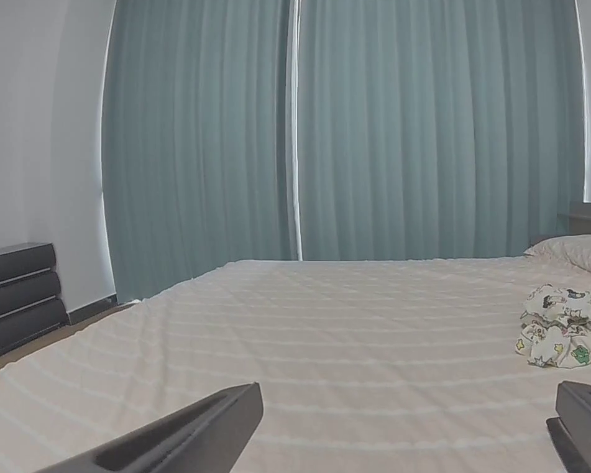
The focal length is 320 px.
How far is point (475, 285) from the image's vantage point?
98.3cm

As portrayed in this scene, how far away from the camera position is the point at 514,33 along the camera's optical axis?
1.407 metres

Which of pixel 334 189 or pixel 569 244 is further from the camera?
pixel 334 189

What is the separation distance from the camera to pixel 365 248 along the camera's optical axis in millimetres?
1894

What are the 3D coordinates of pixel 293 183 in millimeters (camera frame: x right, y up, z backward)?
(-21, 312, -1951)

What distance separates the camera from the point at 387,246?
6.071 ft

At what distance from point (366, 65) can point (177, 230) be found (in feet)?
5.322

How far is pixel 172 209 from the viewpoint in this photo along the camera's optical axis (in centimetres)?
227.0

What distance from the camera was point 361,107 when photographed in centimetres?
177.7

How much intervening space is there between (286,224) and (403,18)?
143.6cm

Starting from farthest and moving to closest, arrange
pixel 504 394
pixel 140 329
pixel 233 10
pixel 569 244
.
pixel 233 10
pixel 569 244
pixel 140 329
pixel 504 394

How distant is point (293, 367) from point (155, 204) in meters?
1.995

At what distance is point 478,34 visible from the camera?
148.5 cm

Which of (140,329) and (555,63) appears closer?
(140,329)

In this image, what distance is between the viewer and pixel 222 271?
1.554 meters

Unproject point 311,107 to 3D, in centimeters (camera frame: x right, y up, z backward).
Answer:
(6.8, 76.5, -187.1)

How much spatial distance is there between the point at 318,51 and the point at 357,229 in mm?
1107

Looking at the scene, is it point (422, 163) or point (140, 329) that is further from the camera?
point (422, 163)

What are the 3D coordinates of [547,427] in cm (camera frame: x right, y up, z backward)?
(33.1, -28.1, -31.7)

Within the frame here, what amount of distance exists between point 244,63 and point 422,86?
1.125 meters

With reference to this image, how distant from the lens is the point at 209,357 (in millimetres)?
721

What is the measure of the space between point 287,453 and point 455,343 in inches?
16.95

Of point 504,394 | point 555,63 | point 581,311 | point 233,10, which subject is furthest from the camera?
point 233,10
